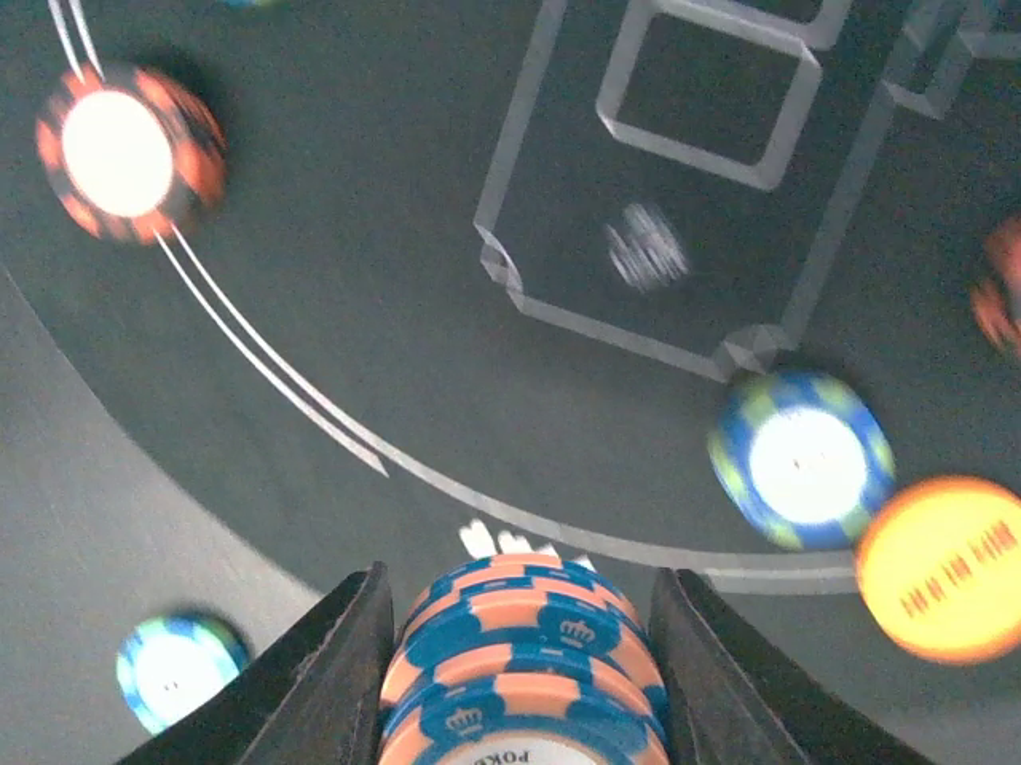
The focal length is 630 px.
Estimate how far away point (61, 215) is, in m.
0.174
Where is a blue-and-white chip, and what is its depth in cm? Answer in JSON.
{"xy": [179, 660], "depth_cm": 19.0}
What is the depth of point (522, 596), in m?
0.086
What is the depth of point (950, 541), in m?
0.167
